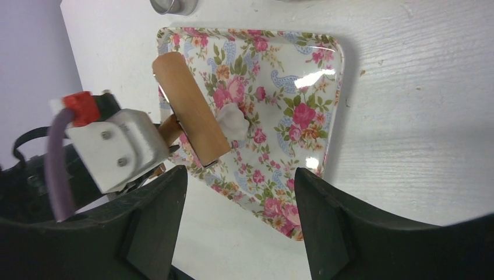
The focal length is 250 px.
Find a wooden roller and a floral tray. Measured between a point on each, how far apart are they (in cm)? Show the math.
Wooden roller: pixel (208, 141), depth: about 23.2 cm
Floral tray: pixel (271, 71), depth: about 26.5 cm
Offset in the image plane: about 9.6 cm
Depth offset = 26.5 - 23.2 = 3.3 cm
Total distance = sqrt(offset in the image plane^2 + depth offset^2) = sqrt(9.6^2 + 3.3^2) = 10.2 cm
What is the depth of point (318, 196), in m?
0.10
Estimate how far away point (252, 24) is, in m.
0.27
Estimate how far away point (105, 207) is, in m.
0.08
